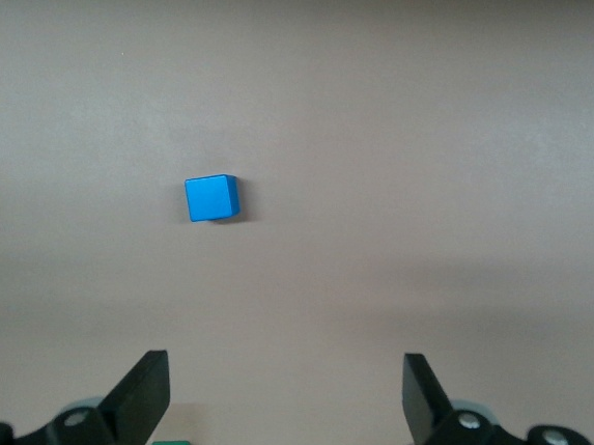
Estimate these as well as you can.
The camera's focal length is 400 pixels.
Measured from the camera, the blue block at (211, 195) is 45.5 centimetres away.
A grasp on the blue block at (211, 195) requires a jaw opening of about 5.5 centimetres.
